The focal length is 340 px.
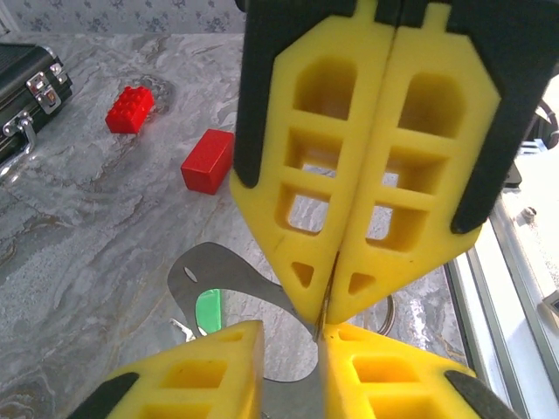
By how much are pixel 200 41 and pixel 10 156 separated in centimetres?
31.6

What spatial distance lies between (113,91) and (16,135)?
0.444 ft

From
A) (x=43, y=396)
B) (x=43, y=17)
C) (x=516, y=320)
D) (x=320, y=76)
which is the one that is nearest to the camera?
(x=320, y=76)

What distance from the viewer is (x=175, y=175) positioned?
0.347 meters

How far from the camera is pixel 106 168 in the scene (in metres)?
0.356

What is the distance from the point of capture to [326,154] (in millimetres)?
75

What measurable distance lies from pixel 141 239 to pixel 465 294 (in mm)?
267

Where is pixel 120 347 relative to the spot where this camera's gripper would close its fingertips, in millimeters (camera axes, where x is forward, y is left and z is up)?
(146, 116, -62)

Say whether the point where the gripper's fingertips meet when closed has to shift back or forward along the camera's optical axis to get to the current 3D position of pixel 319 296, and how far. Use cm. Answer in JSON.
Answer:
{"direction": "back", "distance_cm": 1.8}

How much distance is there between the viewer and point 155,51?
0.519 meters

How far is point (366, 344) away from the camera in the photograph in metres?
0.075

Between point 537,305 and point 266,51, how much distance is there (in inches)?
11.26

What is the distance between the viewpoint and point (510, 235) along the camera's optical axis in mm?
290

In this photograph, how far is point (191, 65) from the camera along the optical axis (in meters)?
0.489

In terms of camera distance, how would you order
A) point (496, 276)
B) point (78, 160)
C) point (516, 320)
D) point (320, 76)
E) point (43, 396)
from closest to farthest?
point (320, 76)
point (43, 396)
point (516, 320)
point (496, 276)
point (78, 160)

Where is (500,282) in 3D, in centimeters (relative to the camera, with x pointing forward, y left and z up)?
(26.3, -16.8, -5.6)

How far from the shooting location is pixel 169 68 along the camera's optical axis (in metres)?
0.485

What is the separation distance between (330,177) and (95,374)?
241 millimetres

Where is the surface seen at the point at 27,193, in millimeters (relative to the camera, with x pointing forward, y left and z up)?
(336, 254, 17)

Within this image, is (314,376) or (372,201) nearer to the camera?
(372,201)

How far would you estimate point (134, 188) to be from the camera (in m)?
0.337

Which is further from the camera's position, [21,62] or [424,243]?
[21,62]

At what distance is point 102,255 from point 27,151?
0.181 metres

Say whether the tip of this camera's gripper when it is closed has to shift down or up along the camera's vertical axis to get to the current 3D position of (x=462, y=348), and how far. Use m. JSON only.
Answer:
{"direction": "down", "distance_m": 0.060}

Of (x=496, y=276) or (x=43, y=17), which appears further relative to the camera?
(x=43, y=17)

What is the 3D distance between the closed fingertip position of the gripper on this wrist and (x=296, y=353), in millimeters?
154

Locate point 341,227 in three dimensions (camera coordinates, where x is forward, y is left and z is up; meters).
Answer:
(0.069, -0.012, -0.003)
